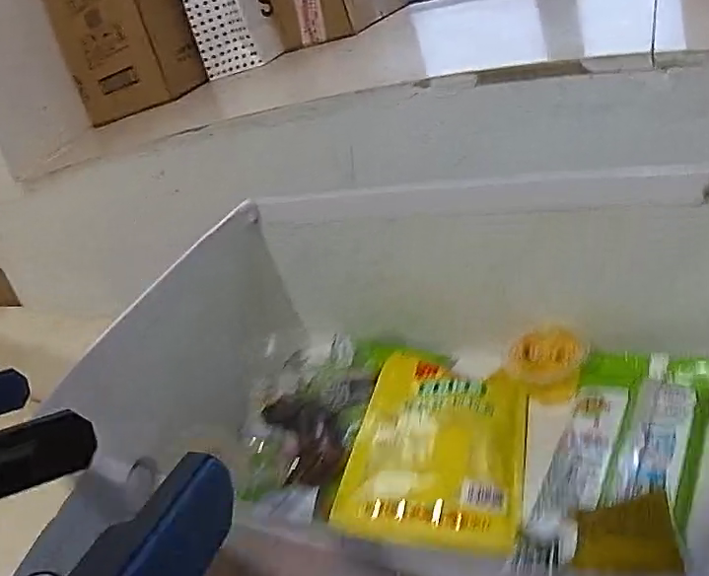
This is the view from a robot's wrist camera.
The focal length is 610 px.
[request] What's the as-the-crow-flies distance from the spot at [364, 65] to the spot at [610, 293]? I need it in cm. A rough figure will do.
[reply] 41 centimeters
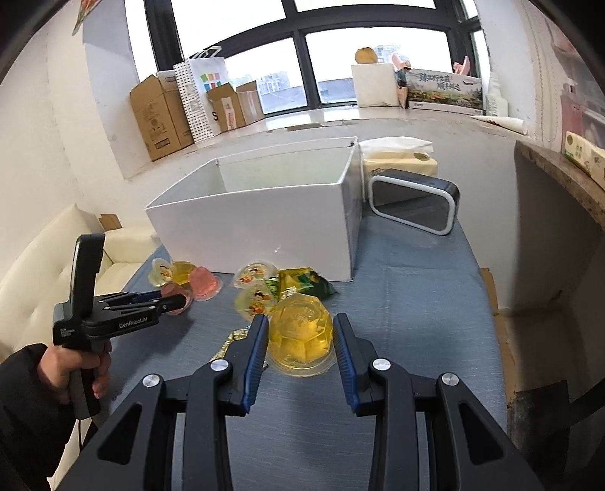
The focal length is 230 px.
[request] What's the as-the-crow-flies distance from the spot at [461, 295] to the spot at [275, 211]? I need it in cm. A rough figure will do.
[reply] 22 centimeters
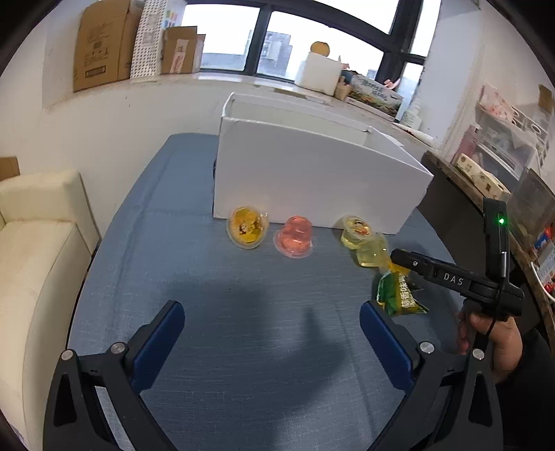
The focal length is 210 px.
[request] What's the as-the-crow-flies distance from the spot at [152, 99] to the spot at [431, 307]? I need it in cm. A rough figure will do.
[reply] 71 centimeters
